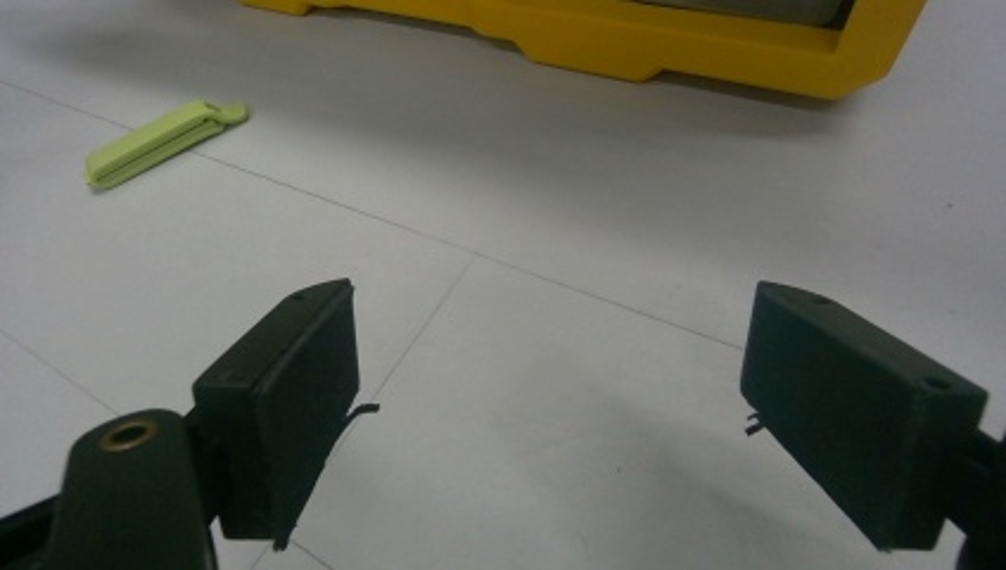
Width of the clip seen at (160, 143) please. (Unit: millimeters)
16 mm
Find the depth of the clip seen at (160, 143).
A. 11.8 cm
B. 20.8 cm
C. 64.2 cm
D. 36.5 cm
B
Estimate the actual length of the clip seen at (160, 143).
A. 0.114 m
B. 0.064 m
B
